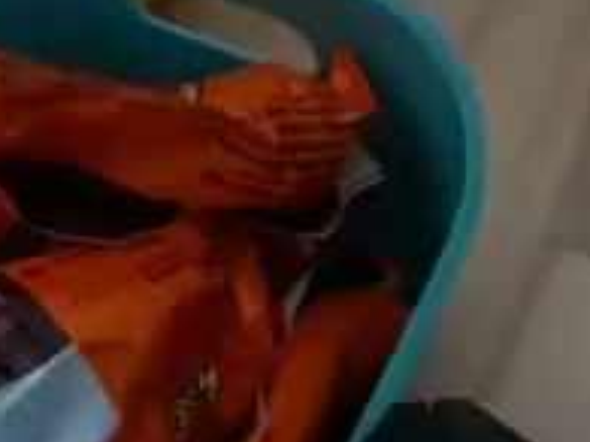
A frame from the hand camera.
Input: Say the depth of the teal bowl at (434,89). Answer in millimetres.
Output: 119 mm or so.
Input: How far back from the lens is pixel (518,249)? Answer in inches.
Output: Depth: 6.8 in.
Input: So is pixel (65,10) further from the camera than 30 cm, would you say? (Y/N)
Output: N.
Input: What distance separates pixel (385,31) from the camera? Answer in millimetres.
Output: It's roughly 120 mm from the lens.
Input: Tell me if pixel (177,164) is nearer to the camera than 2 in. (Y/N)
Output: N.
